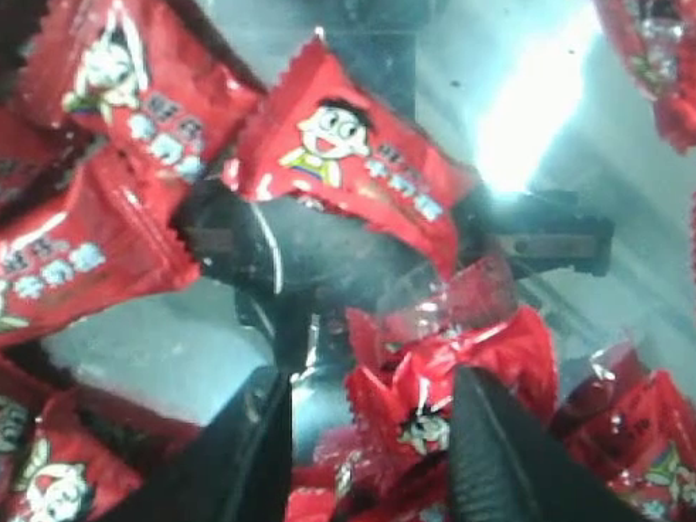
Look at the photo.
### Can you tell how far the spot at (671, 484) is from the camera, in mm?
123 millimeters.

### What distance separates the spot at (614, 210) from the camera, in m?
0.129 meters.

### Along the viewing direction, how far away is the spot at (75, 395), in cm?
14.0 centimeters.

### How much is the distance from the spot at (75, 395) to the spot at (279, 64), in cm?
7.5 centimeters.

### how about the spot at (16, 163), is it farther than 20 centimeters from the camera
Nope.

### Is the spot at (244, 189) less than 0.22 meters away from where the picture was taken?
Yep.

